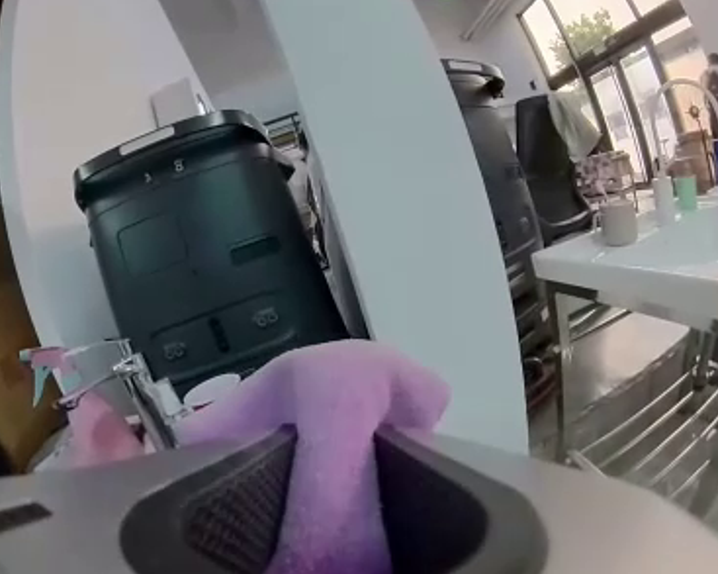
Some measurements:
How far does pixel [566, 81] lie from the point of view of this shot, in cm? The camera is 390.6 centimeters from pixel [566, 81].
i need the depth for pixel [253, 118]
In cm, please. Approximately 60.4 centimeters.
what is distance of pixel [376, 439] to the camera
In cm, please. Looks like 10.5 centimeters.
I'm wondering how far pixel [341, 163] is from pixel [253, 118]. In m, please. Around 0.412 meters, point to point.
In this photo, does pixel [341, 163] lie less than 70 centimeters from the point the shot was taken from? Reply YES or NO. YES
